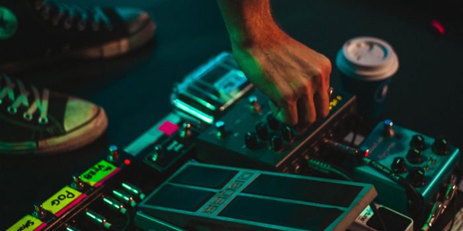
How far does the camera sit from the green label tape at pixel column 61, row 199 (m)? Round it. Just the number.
1.08

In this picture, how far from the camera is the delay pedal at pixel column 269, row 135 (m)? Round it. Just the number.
1.06

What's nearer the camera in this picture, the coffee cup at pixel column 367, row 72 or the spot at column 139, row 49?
coffee cup at pixel column 367, row 72

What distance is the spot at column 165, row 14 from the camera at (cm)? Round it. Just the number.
154

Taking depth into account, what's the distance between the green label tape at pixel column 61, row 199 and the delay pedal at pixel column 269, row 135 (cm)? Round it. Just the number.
26

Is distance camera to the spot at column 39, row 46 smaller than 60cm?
No

